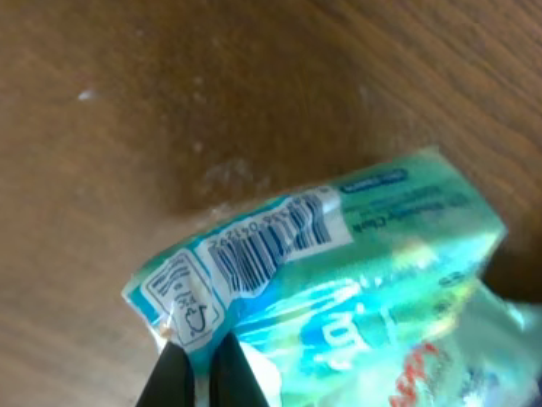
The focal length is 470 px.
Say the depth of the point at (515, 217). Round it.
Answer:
7 inches
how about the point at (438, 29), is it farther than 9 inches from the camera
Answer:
no
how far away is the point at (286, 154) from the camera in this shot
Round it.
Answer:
6 inches
